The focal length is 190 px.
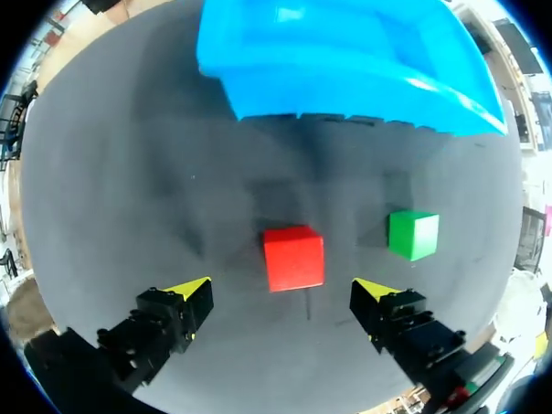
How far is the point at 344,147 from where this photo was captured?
0.119 m

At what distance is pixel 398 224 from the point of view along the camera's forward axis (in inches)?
4.65

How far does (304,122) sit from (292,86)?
4.8cm

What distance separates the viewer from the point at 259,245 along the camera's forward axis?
0.398ft

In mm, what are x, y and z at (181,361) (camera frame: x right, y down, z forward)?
(-94, 150, 125)

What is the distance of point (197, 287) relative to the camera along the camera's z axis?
8.8cm

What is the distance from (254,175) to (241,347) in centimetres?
13.9

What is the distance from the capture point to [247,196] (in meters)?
0.117

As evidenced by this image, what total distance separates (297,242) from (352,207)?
53mm

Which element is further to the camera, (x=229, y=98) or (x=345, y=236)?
(x=345, y=236)

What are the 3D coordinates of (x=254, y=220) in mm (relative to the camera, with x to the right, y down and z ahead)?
(-13, 9, 119)

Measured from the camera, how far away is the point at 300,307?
12.9cm

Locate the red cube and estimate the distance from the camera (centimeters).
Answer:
[294, 257], 9.6 centimeters

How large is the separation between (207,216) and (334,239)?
86 mm

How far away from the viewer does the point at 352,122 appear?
0.117 metres

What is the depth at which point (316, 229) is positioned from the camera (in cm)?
12.3

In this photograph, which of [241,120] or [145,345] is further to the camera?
[241,120]
